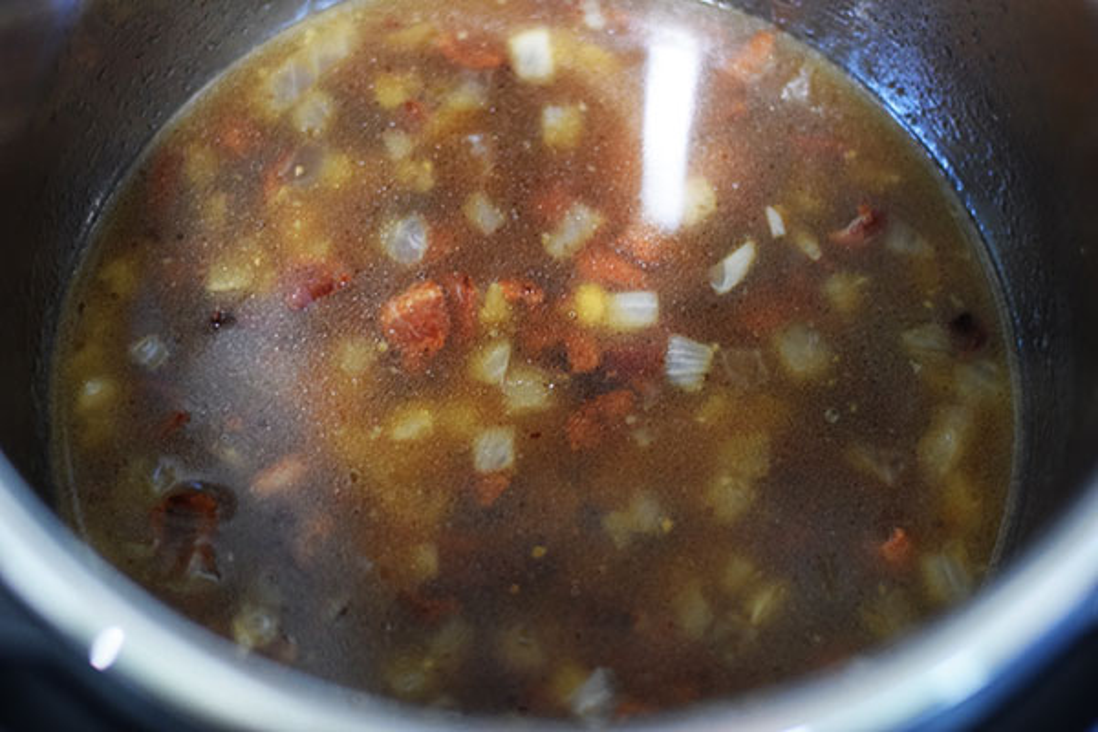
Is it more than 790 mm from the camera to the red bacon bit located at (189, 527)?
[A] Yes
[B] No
[B] No
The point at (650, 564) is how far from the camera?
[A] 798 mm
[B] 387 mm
[B] 387 mm
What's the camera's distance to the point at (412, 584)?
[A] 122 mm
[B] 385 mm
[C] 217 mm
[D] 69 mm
[B] 385 mm
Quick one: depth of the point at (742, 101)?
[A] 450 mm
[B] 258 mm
[A] 450 mm
